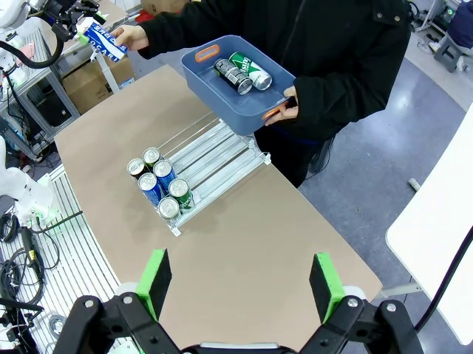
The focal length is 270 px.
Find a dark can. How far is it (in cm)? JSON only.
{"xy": [227, 70], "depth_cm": 66.8}
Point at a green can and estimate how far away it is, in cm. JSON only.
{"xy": [261, 79], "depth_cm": 65.3}
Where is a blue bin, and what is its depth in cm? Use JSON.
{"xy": [255, 103], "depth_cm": 68.7}
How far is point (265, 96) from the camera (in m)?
0.694
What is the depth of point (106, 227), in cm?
76.5
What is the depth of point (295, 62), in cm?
68.3
